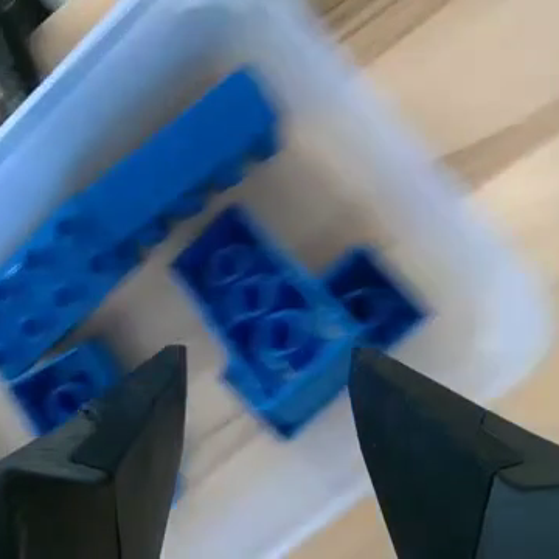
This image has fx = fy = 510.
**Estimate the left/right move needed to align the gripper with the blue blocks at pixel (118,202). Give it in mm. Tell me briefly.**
Approximately 43 mm to the left.

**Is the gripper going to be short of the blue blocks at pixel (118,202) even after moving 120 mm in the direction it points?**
Nope.

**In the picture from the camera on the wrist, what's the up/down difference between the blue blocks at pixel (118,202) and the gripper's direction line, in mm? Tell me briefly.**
Just 27 mm up.

